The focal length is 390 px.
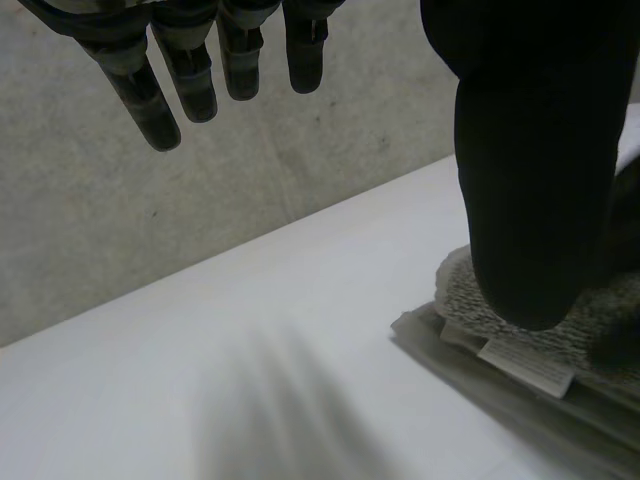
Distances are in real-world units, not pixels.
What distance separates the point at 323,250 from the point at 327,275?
0.258 feet

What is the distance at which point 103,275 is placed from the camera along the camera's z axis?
0.602 metres

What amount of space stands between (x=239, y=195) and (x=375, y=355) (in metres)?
0.436

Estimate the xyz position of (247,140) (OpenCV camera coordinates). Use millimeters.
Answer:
(-120, -168, 640)

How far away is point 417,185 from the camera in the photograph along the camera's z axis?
2.185ft

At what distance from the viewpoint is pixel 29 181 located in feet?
1.774

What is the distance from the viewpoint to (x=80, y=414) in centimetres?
33.6

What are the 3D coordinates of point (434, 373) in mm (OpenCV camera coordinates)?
(74, 85, 255)

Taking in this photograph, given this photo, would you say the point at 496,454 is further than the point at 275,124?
No

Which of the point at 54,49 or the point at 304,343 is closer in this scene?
the point at 304,343

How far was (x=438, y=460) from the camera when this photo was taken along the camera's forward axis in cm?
20.1

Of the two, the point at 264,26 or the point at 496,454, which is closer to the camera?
the point at 496,454

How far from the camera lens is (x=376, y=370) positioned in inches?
10.82

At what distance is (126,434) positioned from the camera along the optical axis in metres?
0.292

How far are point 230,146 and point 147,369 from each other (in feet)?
1.244

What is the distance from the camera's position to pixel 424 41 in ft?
2.360

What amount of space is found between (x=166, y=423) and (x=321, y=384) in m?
0.121

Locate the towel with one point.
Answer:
(469, 298)
